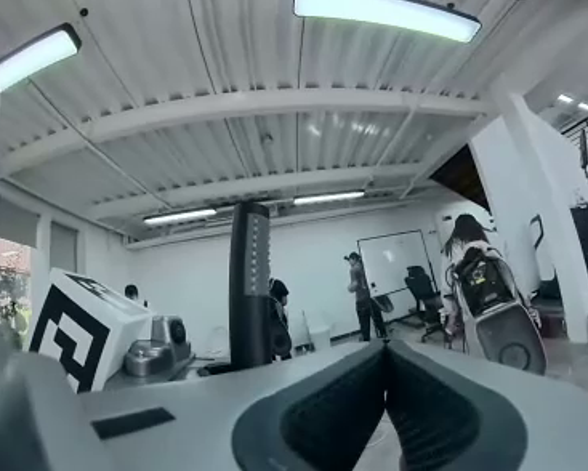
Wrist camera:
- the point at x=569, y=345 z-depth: 112 centimeters
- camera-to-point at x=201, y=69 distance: 172 centimeters
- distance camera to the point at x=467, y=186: 345 centimeters
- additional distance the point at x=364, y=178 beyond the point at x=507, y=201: 150 centimeters
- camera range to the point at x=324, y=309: 463 centimeters
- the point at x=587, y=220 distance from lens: 127 centimeters
